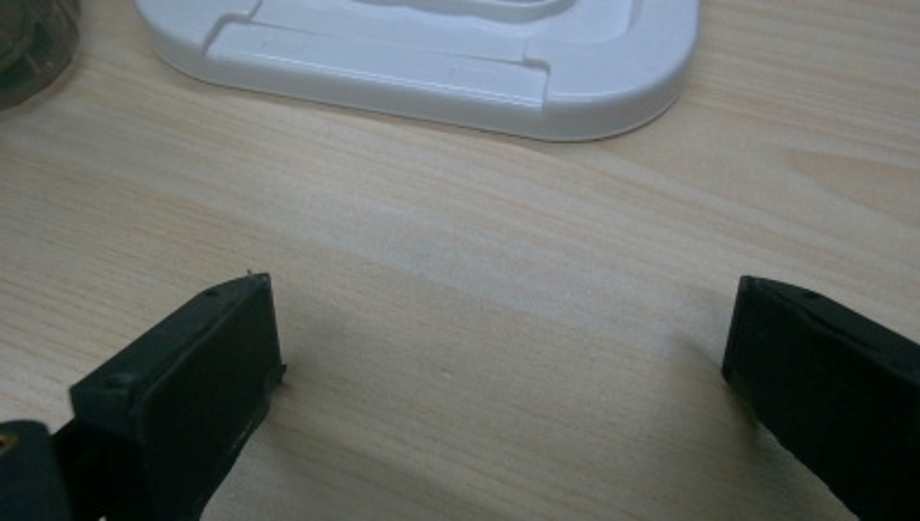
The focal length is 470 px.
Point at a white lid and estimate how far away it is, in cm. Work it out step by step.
Location: (545, 70)
Opposite edges: (183, 70), (684, 70)
Span in pixels = 684 − 183 = 501 px
Real span ≈ 13.9 cm
Depth = focal length × real span / span in pixels = 470 × 13.9 / 501 = 13.0 cm
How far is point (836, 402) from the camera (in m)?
0.06
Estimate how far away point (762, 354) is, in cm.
7.6
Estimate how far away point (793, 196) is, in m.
0.12
